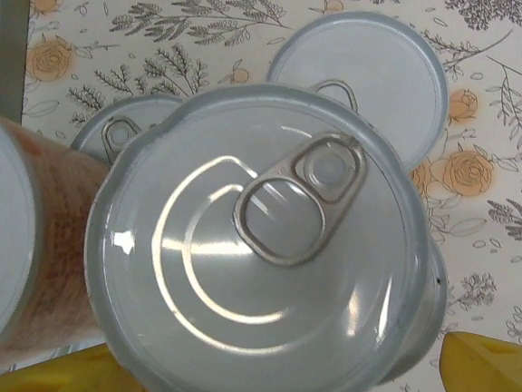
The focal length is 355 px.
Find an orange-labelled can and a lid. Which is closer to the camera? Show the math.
Orange-labelled can: pixel (50, 236), depth ≈ 8.5 cm
Lid: pixel (362, 77), depth ≈ 14.4 cm
Comparison: 8.5 < 14.4
Answer: orange-labelled can
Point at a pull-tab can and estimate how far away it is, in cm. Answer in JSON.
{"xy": [263, 245], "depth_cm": 7.6}
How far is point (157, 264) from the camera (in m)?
0.074
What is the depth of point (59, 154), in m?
0.100
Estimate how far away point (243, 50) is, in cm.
21.2
